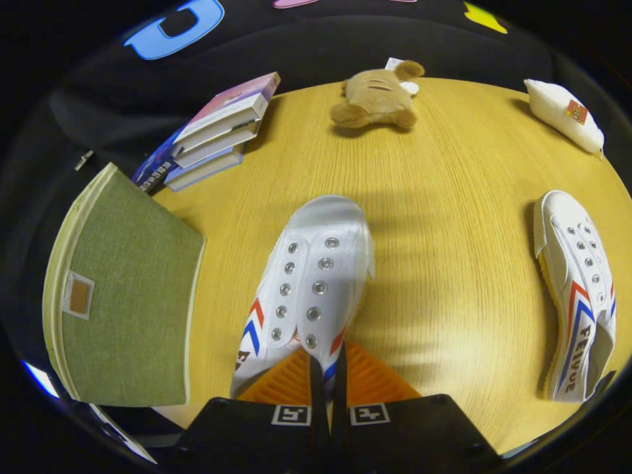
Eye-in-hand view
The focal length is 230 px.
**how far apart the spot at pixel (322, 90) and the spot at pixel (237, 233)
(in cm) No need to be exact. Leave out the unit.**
46

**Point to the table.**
(452, 222)

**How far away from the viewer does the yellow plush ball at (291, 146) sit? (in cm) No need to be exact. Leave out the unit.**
Not in frame

